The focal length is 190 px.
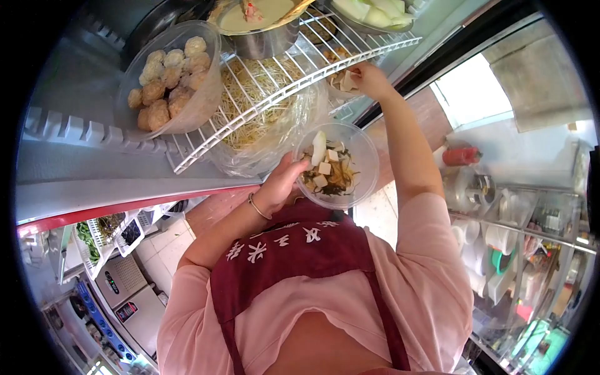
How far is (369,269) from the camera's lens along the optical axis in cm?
22.2

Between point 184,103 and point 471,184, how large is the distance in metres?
1.454

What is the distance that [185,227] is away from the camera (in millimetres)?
1382

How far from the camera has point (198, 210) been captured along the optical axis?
1329mm

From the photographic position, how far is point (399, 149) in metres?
0.331

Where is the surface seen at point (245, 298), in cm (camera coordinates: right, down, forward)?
(-7.3, 11.5, 18.6)

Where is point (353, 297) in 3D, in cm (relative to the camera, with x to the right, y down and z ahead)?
(4.9, 11.8, 19.7)

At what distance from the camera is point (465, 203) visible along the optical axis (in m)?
1.017

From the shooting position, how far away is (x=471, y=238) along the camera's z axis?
131.9cm

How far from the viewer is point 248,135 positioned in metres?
0.443

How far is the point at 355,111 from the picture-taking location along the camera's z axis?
773mm

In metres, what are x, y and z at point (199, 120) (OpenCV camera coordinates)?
(-0.142, -0.096, 0.201)

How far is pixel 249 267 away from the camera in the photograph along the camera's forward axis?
8.82 inches

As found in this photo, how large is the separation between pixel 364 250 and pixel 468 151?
1.811m
